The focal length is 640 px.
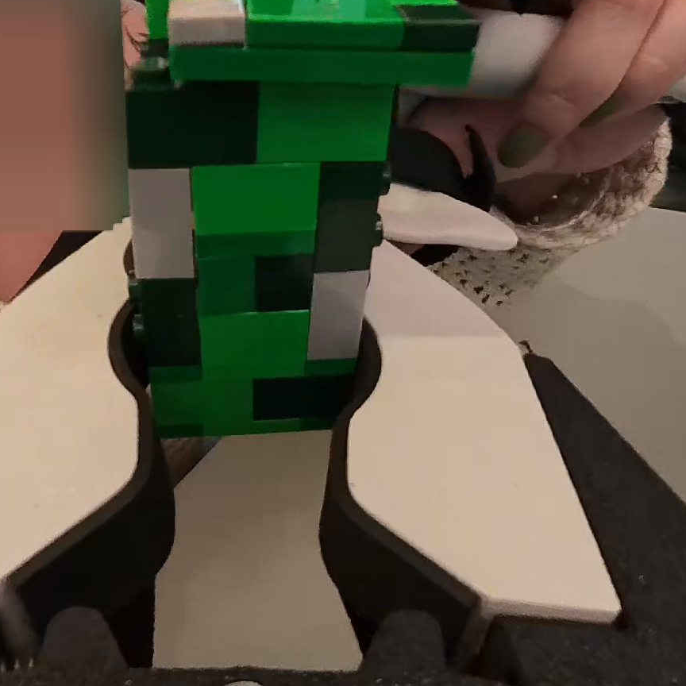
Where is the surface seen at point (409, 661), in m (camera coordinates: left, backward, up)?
(-0.005, -0.061, -0.027)

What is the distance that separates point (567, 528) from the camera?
0.075 metres

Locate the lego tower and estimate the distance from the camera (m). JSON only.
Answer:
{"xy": [255, 244], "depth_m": 0.081}

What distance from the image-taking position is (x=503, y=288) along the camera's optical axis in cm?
31.0

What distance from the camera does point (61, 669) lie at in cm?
5.5

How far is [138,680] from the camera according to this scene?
0.173 feet

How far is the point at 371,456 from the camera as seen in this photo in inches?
3.13

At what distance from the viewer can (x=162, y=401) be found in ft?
0.317

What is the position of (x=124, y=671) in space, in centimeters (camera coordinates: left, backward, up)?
(1.9, -5.3, -2.7)

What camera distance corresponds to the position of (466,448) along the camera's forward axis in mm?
82

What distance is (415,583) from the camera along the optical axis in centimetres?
7.1
